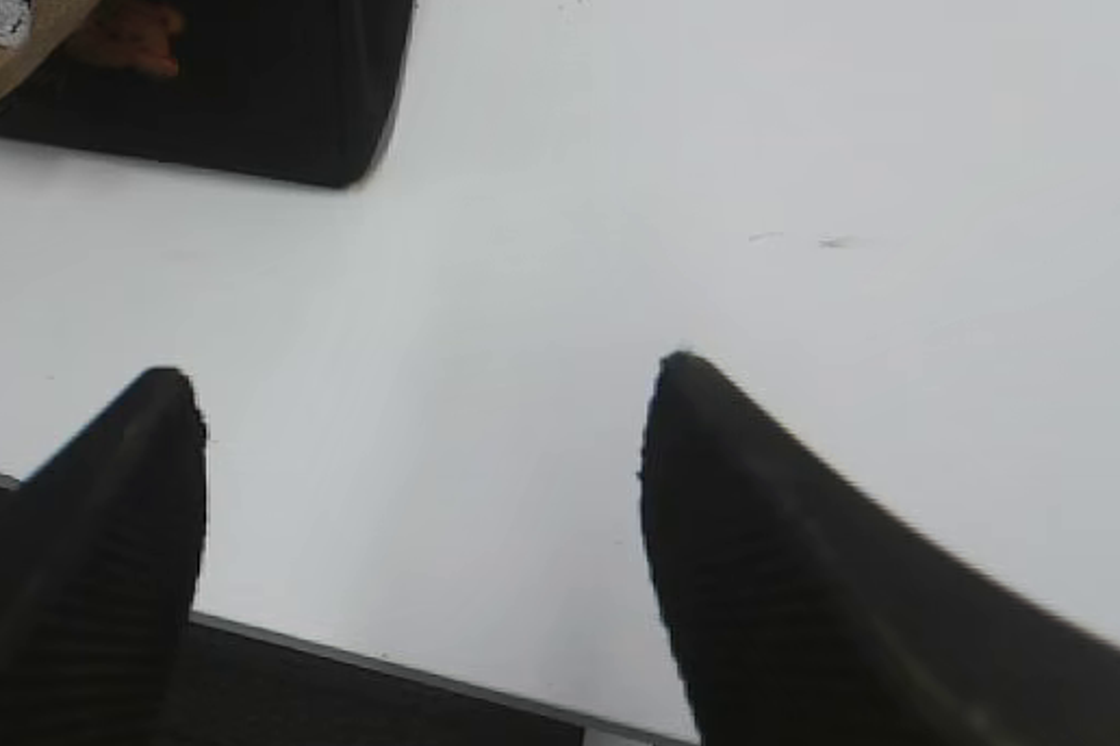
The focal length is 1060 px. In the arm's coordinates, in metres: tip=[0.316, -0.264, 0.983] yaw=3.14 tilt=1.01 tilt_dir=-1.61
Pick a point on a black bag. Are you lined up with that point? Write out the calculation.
Black bag: pixel (246, 48)
Going straight down, the gripper lands at: (380, 744)
Gap right in the picture ≈ -0.047 m
Gap up in the picture ≈ 0.194 m
Picture right, in the arm's axes = (cos(yaw), sin(yaw)) = (cos(3.14), sin(3.14)) = (-1.000, 0.002)
Picture up, in the arm's axes = (-sin(yaw), cos(yaw)) = (-0.002, -1.000)
Move = gap right · picture right + gap up · picture up = -0.047 · (-1.000, 0.002) + 0.194 · (-0.002, -1.000) = (0.047, -0.194) m
Target = tip + move = (0.316, -0.264) + (0.047, -0.194) = (0.363, -0.458) m
Length of the move = √(0.047² + (-0.194)²) = 0.200 m
Lined up (within 0.02 m)? 0.200 ≥ 0.02, so no
